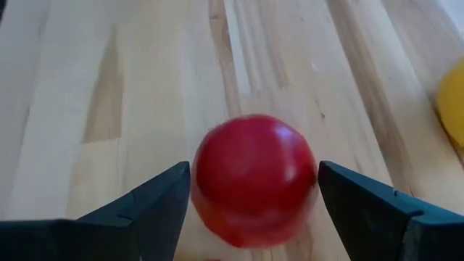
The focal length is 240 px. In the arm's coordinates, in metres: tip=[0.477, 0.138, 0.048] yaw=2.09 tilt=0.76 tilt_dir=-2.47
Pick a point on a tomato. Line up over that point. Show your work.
Tomato: at (253, 177)
Where the gripper would land: (259, 171)
Offset right in the picture ≈ -0.003 m
Offset up in the picture ≈ -0.004 m
Picture right, in the arm's axes = (cos(yaw), sin(yaw)) = (cos(2.09), sin(2.09)) = (-0.496, 0.868)
Picture up, in the arm's axes = (-sin(yaw), cos(yaw)) = (-0.868, -0.496)
Move = offset right × picture right + offset up × picture up = -0.003 × (-0.496, 0.868) + (-0.004) × (-0.868, -0.496) = (0.005, -0.001) m
New position = tip + move = (0.477, 0.138) + (0.005, -0.001) = (0.482, 0.137) m
Length of the move = √(0.005² + (-0.001)²) = 0.005 m
Lined up before the move (within 0.02 m)? 0.005 < 0.02, so yes
